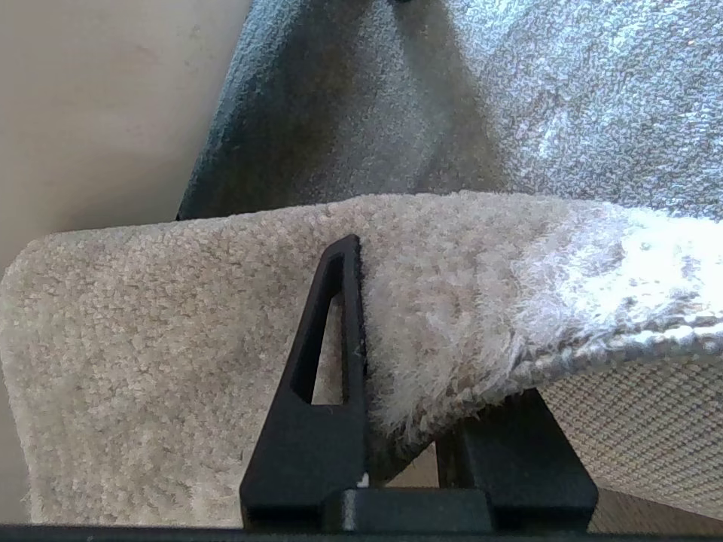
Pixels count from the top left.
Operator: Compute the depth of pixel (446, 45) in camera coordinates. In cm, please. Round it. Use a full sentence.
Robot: From the lens, pixel (446, 45) is about 34 centimeters away.
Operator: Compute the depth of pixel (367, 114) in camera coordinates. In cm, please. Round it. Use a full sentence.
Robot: From the lens, pixel (367, 114) is about 39 centimeters away.
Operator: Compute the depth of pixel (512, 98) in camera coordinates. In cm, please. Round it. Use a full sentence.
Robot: From the lens, pixel (512, 98) is about 31 centimeters away.
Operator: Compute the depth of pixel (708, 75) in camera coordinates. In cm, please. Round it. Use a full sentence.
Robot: From the lens, pixel (708, 75) is about 25 centimeters away.
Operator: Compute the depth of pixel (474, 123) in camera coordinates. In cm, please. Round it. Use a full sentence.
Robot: From the lens, pixel (474, 123) is about 33 centimeters away.
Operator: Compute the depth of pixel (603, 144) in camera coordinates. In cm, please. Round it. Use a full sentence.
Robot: From the lens, pixel (603, 144) is about 28 centimeters away.
